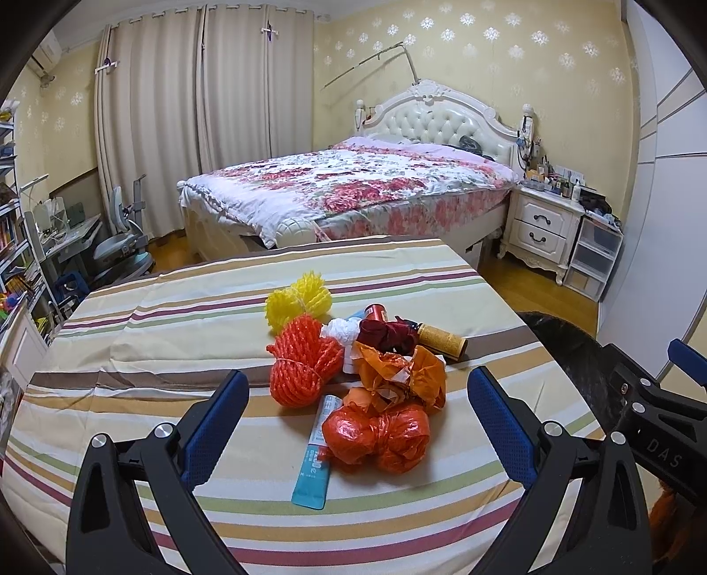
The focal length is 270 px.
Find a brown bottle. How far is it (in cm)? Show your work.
Position in the image: (442, 341)
Opposite edges: (417, 333), (465, 351)
Size in the image = √((465 - 417)² + (351 - 333)²) = 51 px
Physical size ≈ 5.0 cm
Distance from the camera = focal length × physical size / size in the image = 270 × 5.0 / 51 = 26.5 cm
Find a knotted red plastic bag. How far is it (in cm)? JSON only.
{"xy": [380, 436], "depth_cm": 16.5}
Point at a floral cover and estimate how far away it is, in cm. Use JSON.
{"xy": [354, 186], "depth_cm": 82.7}
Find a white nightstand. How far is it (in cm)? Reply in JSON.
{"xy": [543, 226], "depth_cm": 142.6}
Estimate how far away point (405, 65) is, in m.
1.91
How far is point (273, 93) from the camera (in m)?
2.25
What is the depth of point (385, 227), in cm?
81.9
